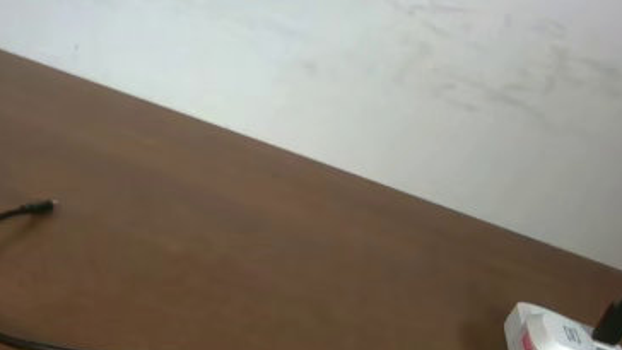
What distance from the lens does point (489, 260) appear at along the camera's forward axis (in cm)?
55.7

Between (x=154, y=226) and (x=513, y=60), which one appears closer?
(x=154, y=226)

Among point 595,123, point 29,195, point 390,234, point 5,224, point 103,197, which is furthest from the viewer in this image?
point 595,123

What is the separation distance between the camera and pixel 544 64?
22.40 inches

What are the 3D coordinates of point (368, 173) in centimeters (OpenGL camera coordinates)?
(6.4, 0.1, -63.9)

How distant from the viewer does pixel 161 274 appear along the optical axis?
37.8 cm

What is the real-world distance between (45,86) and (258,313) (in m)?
0.384

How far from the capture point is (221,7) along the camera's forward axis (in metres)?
0.589

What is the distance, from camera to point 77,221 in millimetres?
400

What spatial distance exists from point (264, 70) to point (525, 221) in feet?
1.096

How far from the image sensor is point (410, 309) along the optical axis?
43.7 centimetres

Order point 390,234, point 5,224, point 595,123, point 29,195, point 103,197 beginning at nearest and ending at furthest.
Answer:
point 5,224
point 29,195
point 103,197
point 390,234
point 595,123

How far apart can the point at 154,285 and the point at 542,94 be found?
1.407 feet

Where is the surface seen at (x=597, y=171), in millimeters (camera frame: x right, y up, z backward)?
(297, 2, -603)

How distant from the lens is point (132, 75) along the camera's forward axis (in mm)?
632

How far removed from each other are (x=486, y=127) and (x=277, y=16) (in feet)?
0.809

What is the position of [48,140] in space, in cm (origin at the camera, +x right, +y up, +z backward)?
(-24.0, 3.1, -49.1)

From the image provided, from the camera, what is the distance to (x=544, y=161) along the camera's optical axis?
1.990ft

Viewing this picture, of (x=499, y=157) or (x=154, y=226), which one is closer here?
(x=154, y=226)

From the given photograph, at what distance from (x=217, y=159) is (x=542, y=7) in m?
0.344

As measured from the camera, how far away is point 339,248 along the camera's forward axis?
485 mm

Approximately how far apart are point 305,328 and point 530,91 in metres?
0.356
